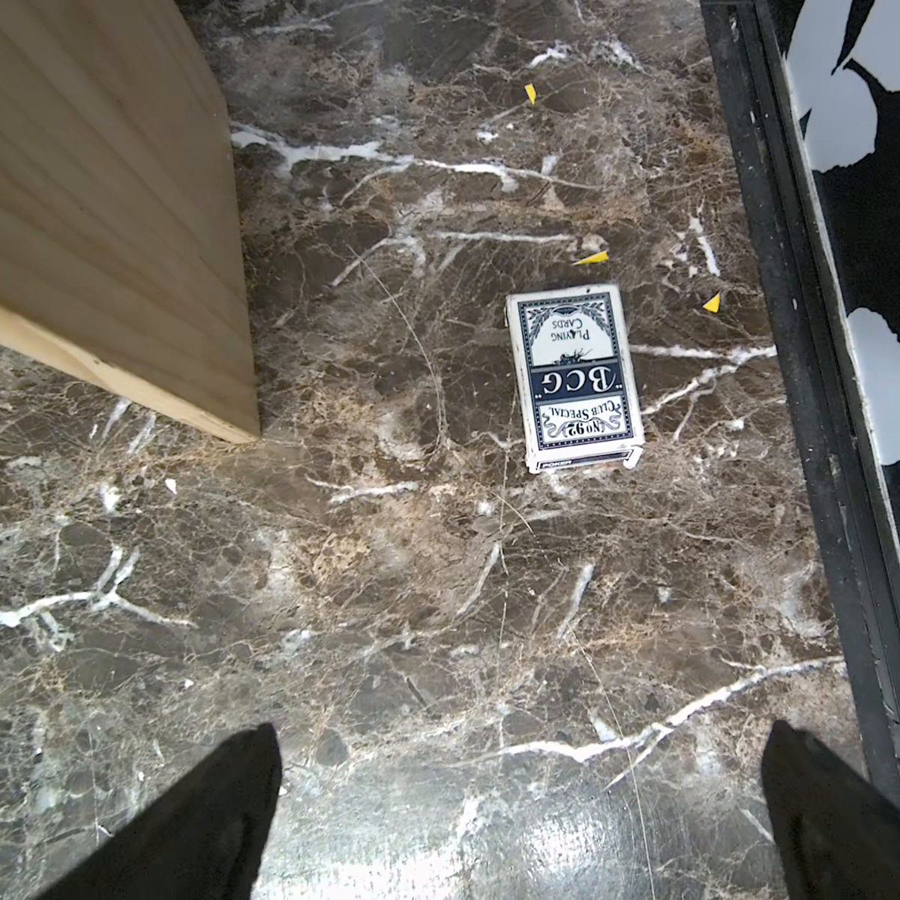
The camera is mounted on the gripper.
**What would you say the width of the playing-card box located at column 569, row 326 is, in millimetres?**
64 millimetres

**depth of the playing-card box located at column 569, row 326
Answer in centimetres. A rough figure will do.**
29 centimetres

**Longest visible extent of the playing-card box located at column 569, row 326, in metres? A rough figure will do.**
0.09 metres

